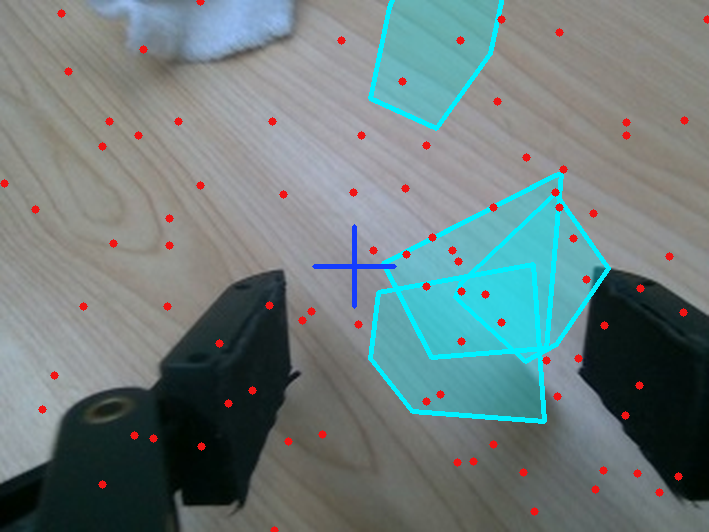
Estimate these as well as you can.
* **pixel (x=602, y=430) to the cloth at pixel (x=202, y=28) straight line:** 169mm
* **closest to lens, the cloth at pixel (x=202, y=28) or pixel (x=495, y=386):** pixel (x=495, y=386)
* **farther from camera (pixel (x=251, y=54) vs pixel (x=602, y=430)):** pixel (x=251, y=54)
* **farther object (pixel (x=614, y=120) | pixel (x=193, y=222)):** pixel (x=614, y=120)
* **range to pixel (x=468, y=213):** 134mm
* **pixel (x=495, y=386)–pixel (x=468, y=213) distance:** 49mm
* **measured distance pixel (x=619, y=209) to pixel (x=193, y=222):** 121mm
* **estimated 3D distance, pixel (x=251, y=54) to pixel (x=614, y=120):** 122mm
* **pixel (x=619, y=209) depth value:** 136mm
